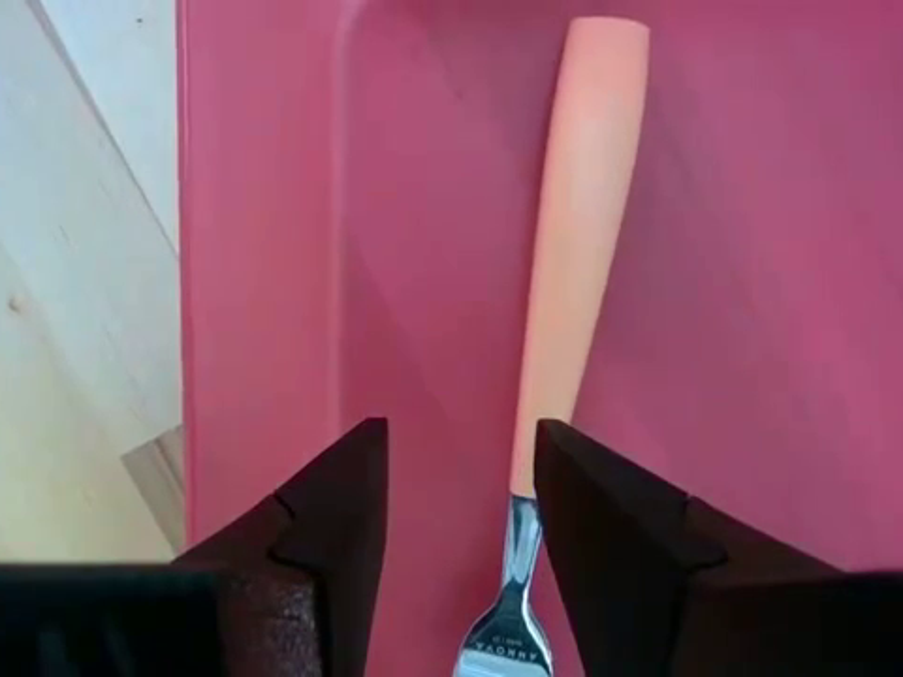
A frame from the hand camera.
Which way, and how far, should the hand shift sideways to be centered on the orange-handled fork located at <576, 245>, in centimetres? A rough figure will do. Count right as positive.
Answer:
3
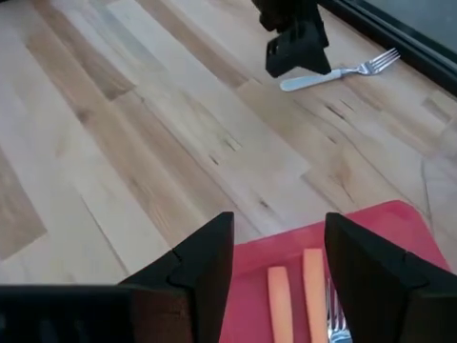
Which way, and how far, should the hand shift sideways to be centered on the red bin located at <400, 229>, in centimetres? A rough figure will do. Count right as positive.
Answer:
11
